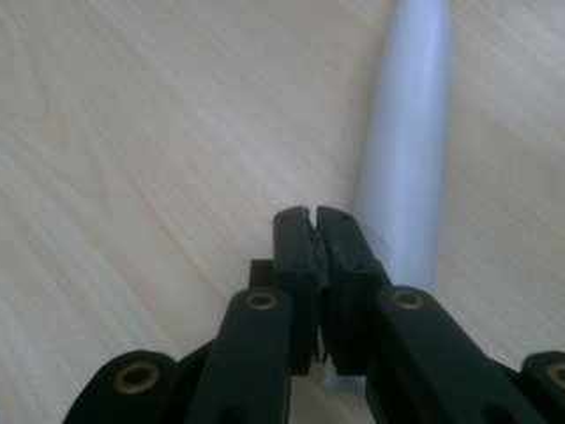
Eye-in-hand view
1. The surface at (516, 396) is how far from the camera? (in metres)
0.049m
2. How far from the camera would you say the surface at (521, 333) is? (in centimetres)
11.7cm
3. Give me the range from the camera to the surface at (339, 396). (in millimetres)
95mm
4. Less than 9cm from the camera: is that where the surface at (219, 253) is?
nope
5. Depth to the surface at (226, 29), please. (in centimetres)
16.3cm
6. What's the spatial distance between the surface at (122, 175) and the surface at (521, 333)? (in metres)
0.141m
